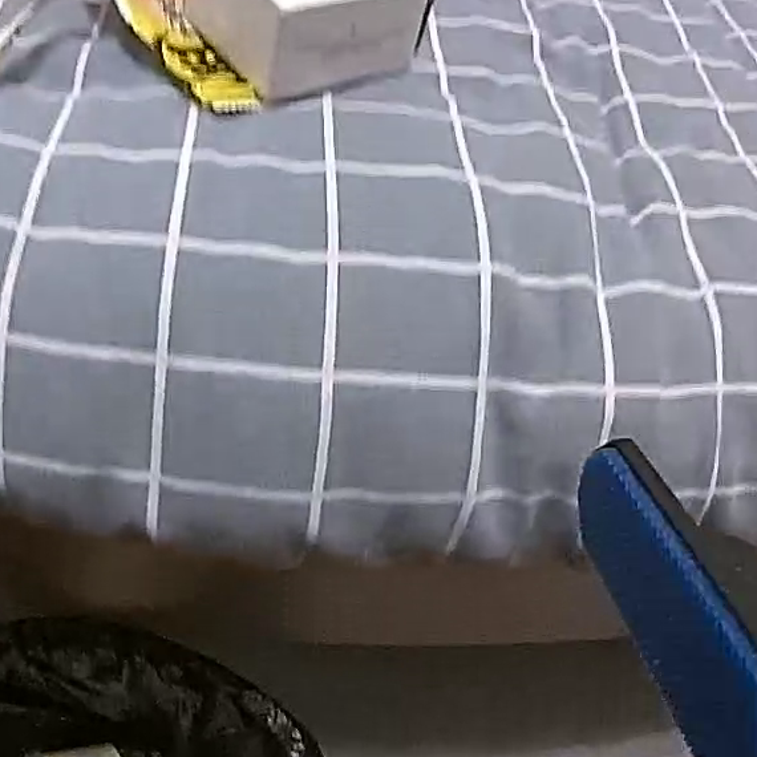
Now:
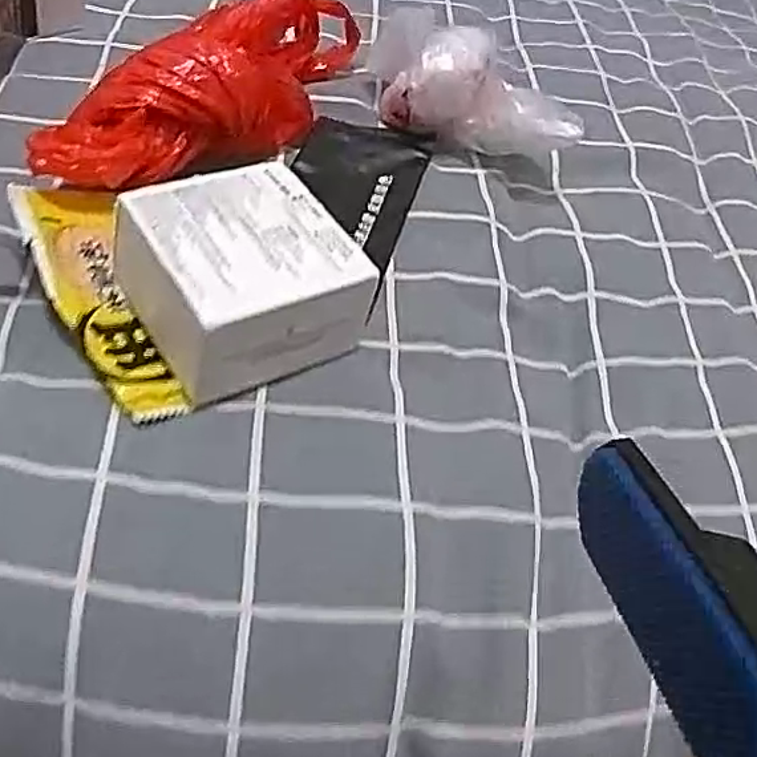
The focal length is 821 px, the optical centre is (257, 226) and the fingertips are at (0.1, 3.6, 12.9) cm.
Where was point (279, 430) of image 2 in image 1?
[347, 121]
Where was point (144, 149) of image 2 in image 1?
out of view
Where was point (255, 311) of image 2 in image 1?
[325, 1]
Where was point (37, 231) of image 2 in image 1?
out of view
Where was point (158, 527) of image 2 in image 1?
[243, 193]
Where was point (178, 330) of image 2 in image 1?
[251, 32]
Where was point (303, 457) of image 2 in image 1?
[372, 140]
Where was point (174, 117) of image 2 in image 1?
out of view
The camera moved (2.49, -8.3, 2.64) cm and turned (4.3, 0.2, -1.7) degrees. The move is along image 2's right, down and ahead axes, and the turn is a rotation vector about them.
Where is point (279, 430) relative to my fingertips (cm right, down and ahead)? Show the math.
Same point in image 1: (347, 121)
Lens distortion: small
Corrected for the turn = (347, 121) rotated by (-4.3, -0.2, 1.7) degrees = (346, 186)
Parallax in y = 186 - 430 = -244 px
Pixels from centre = 186 - 226 = -40 px
Depth = (focal length * move down - pixels from centre * move ahead) / parallax = (821 * (-8.3) - (-40) * 2.64) / (-244) = (-6814.3 - (-105.6)) / (-244) = -6708.7 / (-244) = 27.5 cm
Right of the camera: about 0.8 cm
Down from the camera: about 7.0 cm
Offset = (right, down, depth) - fingertips = (0.8, 7.0, 27.5) - (0.1, 3.6, 12.9) = (0.7, 3.4, 14.6) cm
If I closed now, would that point be between the fingertips? no
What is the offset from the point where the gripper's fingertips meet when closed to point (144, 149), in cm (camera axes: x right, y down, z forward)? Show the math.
Same point in image 1: out of view, so can't triangulate
Depth: about 33.2 cm
Right of the camera = (x - centre x) * depth / focal length = (144 - 257) * 33.2 / 821 = -4.6 cm
Down from the camera = (y - centre y) * depth / focal length = (149 - 226) * 33.2 / 821 = -3.1 cm
Offset = (right, down, depth) - fingertips = (-4.6, -3.1, 33.2) - (0.1, 3.6, 12.9) = (-4.7, -6.7, 20.3) cm
If I closed now, would that point be between the fingertips? no
